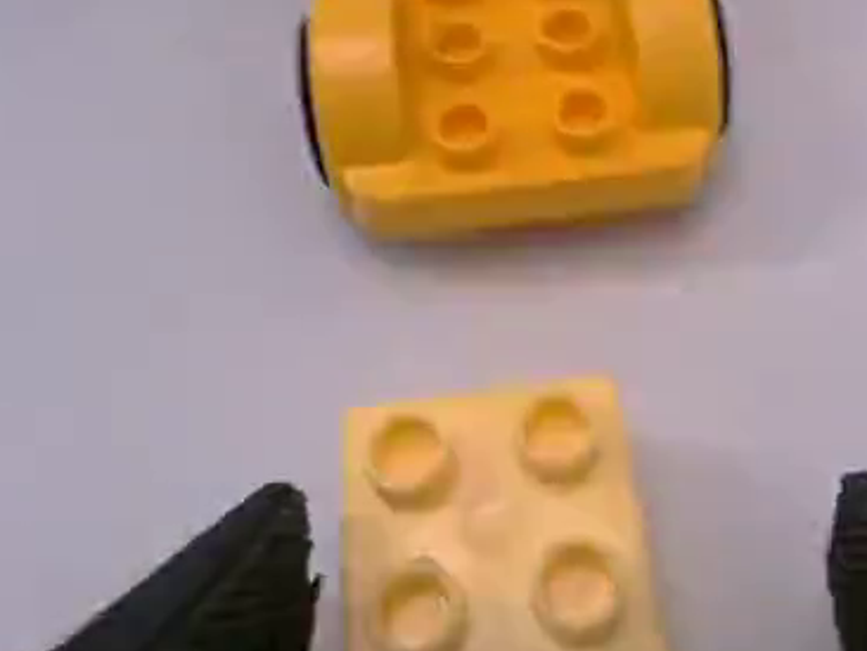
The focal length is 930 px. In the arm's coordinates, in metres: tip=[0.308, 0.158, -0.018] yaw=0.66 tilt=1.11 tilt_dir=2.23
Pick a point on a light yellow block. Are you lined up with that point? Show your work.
Light yellow block: at (501, 595)
Spot straight below the gripper: (575, 531)
Gap right in the picture ~ -0.007 m
Gap up in the picture ~ -0.006 m
Picture right, in the arm's axes = (cos(yaw), sin(yaw)) = (cos(0.66), sin(0.66)) = (0.790, 0.613)
Picture up, in the arm's axes = (-sin(yaw), cos(yaw)) = (-0.613, 0.790)
Move = gap right * picture right + gap up * picture up = -0.007 * (0.790, 0.613) + (-0.006) * (-0.613, 0.790) = (-0.002, -0.009) m
New position = tip + move = (0.308, 0.158) + (-0.002, -0.009) = (0.306, 0.149) m
Distance to move = sqrt((-0.002)**2 + (-0.009)**2) = 0.009 m
Lined up (within 0.02 m)? 0.009 < 0.02, so yes
